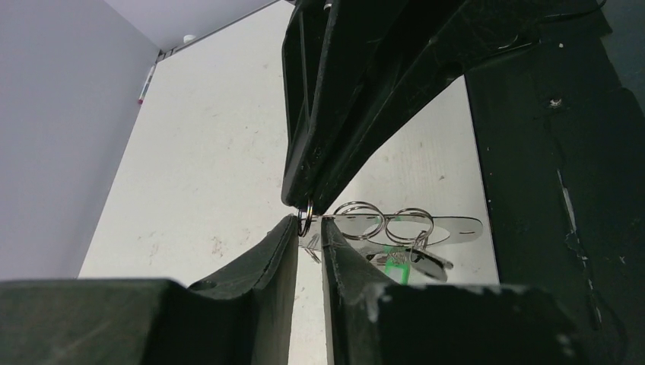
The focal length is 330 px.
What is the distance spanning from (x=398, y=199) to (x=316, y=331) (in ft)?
0.549

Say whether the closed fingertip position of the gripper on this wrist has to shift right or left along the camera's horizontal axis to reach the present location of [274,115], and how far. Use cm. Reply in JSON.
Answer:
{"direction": "left", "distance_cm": 6.9}

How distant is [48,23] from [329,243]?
872 millimetres

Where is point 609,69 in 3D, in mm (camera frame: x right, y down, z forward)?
(277, -112, 312)

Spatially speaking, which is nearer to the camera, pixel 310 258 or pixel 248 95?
pixel 310 258

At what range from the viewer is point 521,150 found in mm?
320

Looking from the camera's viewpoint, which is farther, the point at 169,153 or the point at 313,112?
the point at 169,153

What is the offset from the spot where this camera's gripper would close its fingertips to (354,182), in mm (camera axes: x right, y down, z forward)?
(46, -22, 253)

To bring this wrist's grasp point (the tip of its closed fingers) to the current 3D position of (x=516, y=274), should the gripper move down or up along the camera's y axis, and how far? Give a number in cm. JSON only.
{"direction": "down", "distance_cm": 5.8}

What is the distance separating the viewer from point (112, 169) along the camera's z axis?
750mm

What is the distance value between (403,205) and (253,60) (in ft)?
1.431

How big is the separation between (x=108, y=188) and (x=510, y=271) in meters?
0.781

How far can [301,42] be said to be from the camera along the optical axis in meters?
0.132

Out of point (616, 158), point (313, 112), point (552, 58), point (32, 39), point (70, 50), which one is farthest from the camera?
point (70, 50)

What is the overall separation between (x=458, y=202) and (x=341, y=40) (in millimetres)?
277

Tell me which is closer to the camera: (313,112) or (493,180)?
(313,112)

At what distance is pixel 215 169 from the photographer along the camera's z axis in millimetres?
544

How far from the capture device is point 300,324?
1.180ft

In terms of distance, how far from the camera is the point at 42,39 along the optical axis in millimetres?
658

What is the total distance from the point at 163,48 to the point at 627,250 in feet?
3.398

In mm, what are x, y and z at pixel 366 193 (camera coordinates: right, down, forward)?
(55, 8, 388)

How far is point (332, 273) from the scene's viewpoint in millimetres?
84

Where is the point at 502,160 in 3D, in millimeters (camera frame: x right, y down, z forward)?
(181, -26, 325)

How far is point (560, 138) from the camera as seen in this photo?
307 millimetres

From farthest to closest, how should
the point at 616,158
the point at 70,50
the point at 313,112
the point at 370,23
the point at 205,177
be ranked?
the point at 70,50, the point at 205,177, the point at 616,158, the point at 313,112, the point at 370,23

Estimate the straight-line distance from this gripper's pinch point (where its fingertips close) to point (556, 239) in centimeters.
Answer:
24.3

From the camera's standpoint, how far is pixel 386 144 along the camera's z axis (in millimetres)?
403
